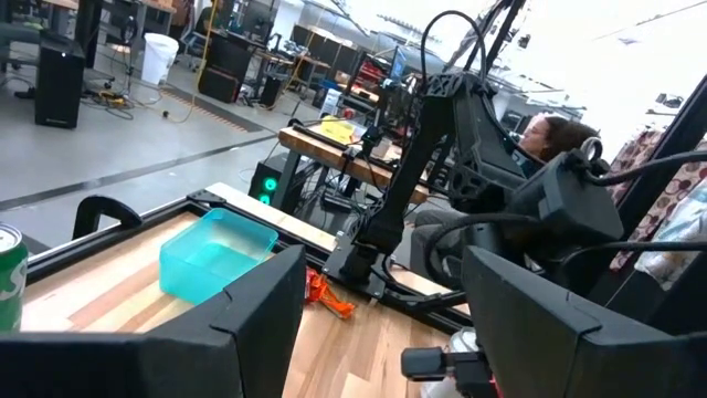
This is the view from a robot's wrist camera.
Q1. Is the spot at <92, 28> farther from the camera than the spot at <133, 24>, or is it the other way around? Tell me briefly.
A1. the spot at <133, 24>

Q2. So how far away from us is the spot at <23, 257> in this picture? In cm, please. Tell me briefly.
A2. Maybe 34 cm.

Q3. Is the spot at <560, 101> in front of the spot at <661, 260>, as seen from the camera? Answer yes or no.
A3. No.

